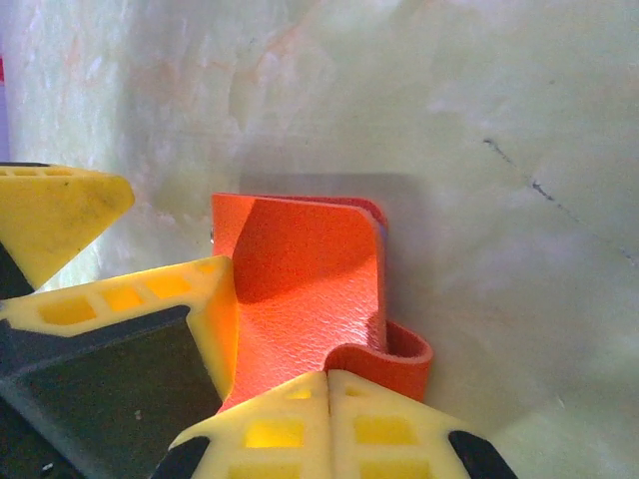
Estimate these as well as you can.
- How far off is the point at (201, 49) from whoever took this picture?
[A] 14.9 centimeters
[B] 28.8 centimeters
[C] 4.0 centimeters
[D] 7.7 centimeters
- A
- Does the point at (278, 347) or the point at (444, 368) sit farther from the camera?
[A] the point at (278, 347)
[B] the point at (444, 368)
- A
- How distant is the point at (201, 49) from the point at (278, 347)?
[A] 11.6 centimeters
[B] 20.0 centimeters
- A
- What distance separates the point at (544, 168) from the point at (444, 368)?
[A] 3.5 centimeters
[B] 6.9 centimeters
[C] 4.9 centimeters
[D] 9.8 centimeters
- C
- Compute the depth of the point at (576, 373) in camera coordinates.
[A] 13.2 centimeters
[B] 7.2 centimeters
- B
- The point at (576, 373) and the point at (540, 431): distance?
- 1.5 centimeters
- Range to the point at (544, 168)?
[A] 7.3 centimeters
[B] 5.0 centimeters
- A
